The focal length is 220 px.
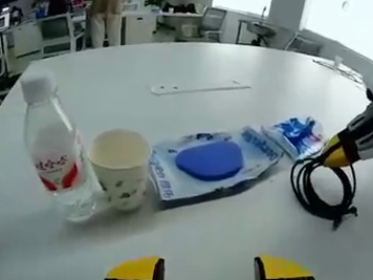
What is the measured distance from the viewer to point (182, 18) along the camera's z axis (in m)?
3.225

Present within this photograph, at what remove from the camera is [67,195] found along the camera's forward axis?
0.202 m

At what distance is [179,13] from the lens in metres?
3.136

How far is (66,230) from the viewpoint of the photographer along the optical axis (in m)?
0.221

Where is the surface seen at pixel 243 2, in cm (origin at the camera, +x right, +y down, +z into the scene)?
(94.3, -251.1, 335.5)

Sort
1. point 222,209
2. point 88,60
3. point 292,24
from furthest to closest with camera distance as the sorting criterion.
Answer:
1. point 292,24
2. point 88,60
3. point 222,209

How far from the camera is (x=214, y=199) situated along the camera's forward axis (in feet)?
0.920

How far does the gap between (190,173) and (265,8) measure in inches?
139.26

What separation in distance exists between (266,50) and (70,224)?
1.353m

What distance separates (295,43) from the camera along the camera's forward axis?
6.840 feet

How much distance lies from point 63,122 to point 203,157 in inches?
8.28

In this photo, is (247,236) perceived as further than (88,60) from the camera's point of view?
No

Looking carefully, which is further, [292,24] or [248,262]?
[292,24]

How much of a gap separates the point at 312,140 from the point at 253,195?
22.4cm

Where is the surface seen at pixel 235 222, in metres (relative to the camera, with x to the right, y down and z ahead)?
(0.058, 0.100, 0.251)

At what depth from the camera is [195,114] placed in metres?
0.456

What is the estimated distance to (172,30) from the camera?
451.1 cm
